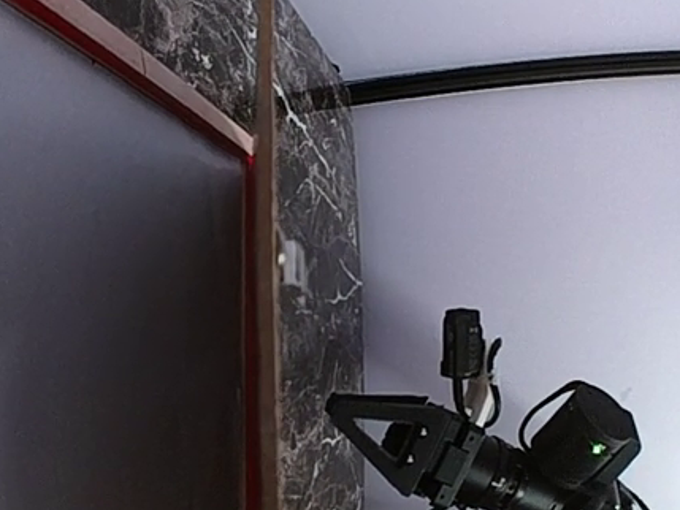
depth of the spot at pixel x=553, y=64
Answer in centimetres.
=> 80 centimetres
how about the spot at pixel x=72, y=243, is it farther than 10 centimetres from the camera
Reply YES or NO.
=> YES
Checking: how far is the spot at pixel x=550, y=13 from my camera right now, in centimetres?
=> 66 centimetres
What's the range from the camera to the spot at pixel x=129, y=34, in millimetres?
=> 271 millimetres
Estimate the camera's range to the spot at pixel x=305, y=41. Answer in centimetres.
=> 60 centimetres
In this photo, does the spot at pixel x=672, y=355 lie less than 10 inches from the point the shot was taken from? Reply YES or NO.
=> NO
